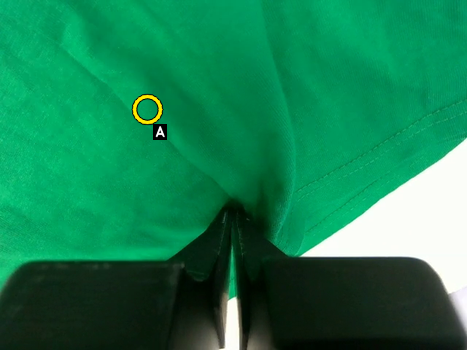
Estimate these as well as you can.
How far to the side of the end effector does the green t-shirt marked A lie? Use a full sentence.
Taken left-right from the claw, the green t-shirt marked A is located 3 cm left.

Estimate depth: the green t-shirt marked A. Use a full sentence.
Seen from the camera, the green t-shirt marked A lies at a depth of 11 cm.

